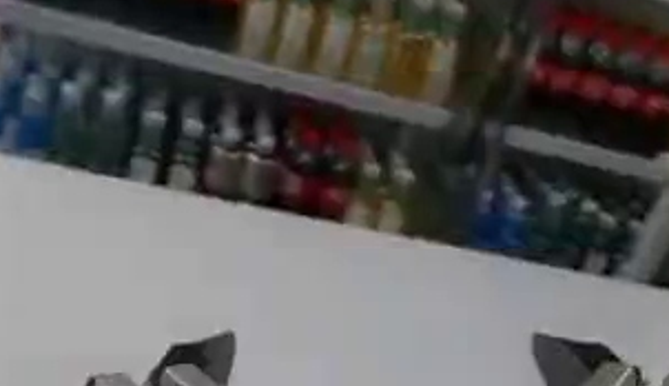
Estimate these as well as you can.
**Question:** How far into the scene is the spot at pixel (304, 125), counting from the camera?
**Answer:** 4.9 feet

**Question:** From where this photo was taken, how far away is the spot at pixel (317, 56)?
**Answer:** 4.5 feet

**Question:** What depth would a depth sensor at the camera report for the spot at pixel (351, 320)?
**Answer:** 1.7 feet

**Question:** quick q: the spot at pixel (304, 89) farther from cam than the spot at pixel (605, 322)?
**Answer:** yes

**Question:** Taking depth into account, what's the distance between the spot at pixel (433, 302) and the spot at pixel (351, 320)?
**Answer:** 0.3 feet

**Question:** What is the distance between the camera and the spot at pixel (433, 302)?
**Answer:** 1.9 feet

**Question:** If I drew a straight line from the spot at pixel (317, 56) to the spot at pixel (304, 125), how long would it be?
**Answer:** 0.6 feet

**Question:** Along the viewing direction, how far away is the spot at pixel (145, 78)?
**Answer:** 4.9 feet

